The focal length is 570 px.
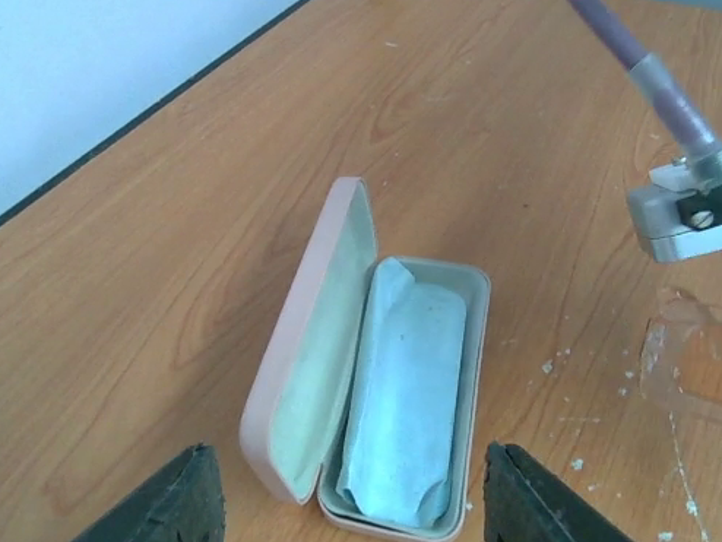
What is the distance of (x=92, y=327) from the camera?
0.350 metres

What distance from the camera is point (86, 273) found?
37.8cm

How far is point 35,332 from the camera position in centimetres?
34.8

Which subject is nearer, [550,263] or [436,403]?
[436,403]

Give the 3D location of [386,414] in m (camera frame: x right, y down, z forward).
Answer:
(0.013, 0.074, 0.295)

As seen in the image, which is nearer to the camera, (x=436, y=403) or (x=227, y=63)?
(x=436, y=403)

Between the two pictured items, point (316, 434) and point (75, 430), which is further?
point (75, 430)

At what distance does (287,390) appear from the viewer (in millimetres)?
230

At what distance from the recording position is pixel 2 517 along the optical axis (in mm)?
275

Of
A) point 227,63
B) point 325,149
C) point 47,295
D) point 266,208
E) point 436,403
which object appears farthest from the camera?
point 227,63

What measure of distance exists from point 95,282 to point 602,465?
0.321 m

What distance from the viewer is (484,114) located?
481mm

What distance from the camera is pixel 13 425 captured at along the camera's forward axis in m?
0.307

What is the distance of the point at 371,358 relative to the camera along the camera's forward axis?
0.300 meters

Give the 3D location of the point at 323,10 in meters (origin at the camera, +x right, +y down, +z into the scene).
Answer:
(-0.040, -0.282, 0.616)

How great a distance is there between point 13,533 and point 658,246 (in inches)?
12.24

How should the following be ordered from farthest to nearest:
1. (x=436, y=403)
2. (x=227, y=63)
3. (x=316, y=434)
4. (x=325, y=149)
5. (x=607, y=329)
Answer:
(x=227, y=63) → (x=325, y=149) → (x=607, y=329) → (x=436, y=403) → (x=316, y=434)

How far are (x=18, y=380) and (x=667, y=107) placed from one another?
349 mm

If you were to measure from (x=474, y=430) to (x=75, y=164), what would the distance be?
0.398m

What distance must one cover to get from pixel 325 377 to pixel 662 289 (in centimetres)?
22.2

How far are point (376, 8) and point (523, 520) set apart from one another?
0.626 m

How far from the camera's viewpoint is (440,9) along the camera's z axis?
607 millimetres

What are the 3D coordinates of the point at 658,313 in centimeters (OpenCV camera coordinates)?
(17.7, 2.5, 34.3)
